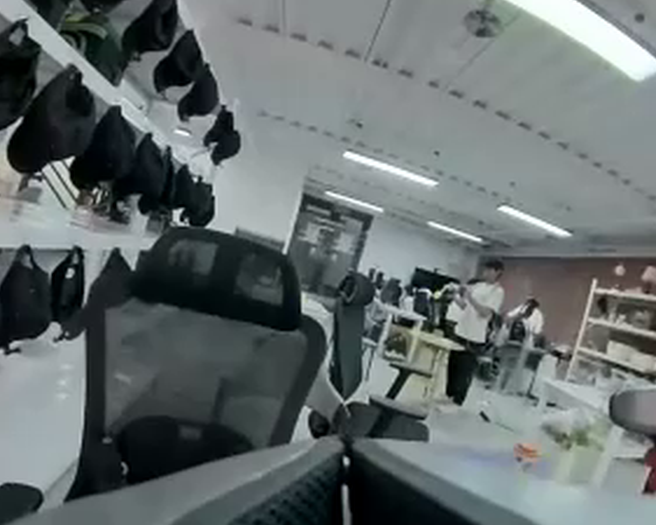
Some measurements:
what is distance of the spot at [531, 311] to the camera Answer: 15.4 feet
what is distance of the chair at [194, 372] to the camera Answer: 2.4 feet
what is distance of the spot at [608, 141] to the camera Answer: 8.6 feet
what is distance of the spot at [374, 246] to the camera Answer: 18.1 feet
what is distance of the spot at [349, 120] to the camera Answer: 13.8 feet
what is distance of the spot at [190, 339] to the camera Answer: 2.4 feet
Which lies at a shorter distance from the camera: the spot at [540, 78] or the spot at [405, 96]? Answer: The spot at [540, 78]
Please estimate how far the spot at [540, 78] lies from the chair at [194, 372]. Answer: 9.7 feet
